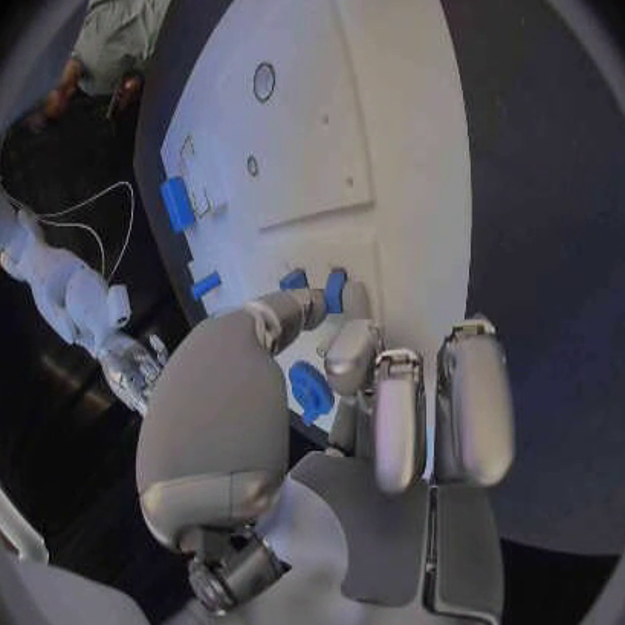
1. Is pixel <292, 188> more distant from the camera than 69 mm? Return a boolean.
true
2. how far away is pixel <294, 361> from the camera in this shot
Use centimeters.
22.8 cm
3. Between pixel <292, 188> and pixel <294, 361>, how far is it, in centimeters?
14.6 cm
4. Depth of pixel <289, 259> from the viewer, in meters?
0.163 m
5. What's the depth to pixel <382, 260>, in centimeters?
11.8 cm
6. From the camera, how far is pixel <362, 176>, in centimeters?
10.1 cm
